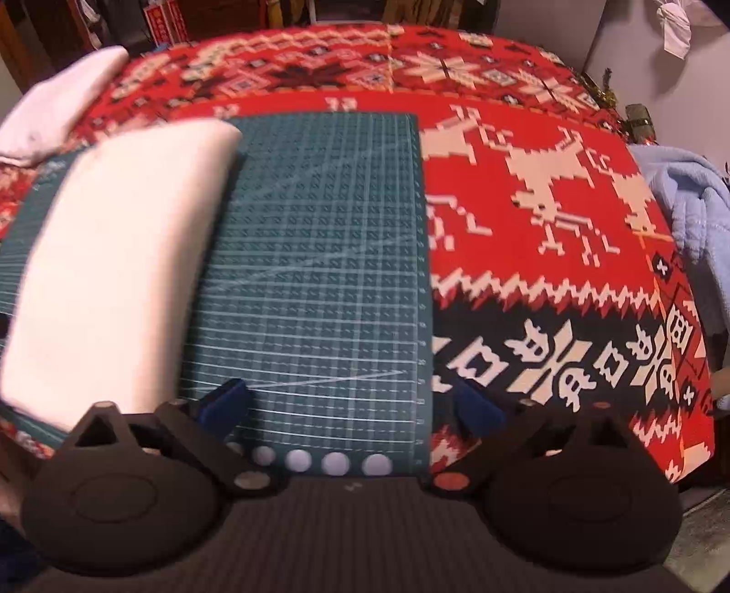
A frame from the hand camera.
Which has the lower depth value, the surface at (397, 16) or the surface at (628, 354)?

The surface at (628, 354)

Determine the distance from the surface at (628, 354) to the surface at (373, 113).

Approximately 27.1 centimetres

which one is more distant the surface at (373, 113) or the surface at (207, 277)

The surface at (373, 113)

